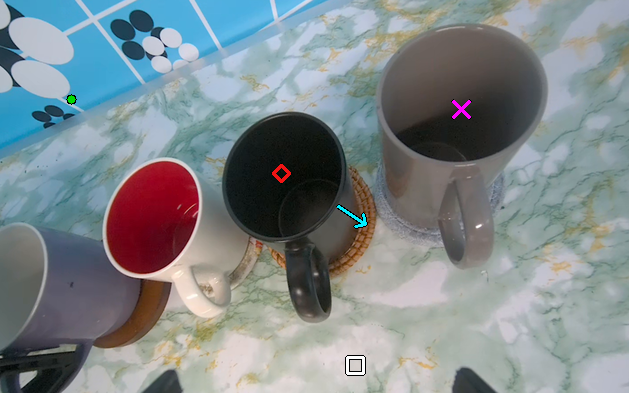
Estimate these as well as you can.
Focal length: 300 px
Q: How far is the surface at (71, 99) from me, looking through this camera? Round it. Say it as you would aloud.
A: Forty-two centimetres
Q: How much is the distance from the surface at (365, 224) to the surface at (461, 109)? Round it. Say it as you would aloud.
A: Eleven centimetres
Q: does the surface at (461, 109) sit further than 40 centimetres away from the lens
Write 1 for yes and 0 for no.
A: 0
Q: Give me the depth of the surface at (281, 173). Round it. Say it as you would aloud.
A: Twenty-five centimetres
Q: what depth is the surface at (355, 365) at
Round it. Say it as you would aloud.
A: Twenty-three centimetres
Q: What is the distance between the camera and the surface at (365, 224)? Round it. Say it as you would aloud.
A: Twenty-six centimetres
